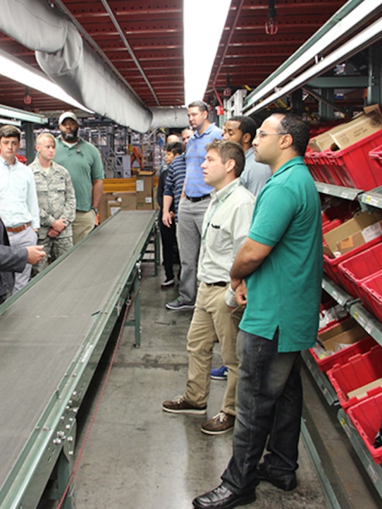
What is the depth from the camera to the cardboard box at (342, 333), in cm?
338.5
